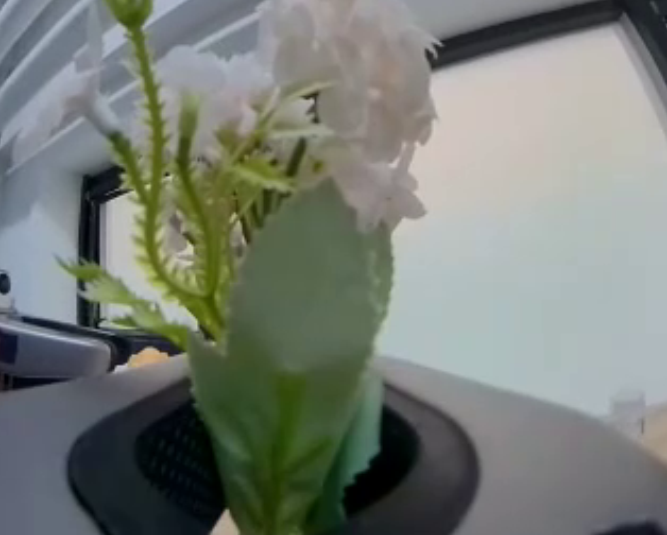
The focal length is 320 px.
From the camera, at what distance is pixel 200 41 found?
2.812 ft

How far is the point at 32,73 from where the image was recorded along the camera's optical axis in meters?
0.75

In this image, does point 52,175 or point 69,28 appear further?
point 52,175

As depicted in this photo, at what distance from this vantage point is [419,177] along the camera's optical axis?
99.6 centimetres

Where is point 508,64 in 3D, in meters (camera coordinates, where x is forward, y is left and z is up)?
(0.889, -0.613, 0.632)

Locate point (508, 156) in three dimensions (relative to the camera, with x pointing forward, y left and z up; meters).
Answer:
(0.910, -0.549, 0.316)

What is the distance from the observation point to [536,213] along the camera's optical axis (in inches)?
35.08

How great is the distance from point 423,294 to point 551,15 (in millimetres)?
999

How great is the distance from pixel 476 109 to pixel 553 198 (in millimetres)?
362

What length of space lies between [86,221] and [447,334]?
170.3 centimetres

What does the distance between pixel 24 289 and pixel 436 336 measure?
1800mm

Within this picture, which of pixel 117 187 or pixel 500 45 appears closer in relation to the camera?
pixel 500 45

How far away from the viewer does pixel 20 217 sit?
1231mm

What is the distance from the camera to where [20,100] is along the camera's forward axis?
2.785ft

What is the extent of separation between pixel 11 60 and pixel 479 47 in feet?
6.08

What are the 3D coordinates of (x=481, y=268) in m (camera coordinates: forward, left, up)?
(0.944, -0.435, -0.014)

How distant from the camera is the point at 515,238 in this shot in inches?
35.95

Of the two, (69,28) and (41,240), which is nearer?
(69,28)

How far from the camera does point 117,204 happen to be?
1365 millimetres

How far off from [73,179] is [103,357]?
5.641 feet

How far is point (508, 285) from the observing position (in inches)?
36.29
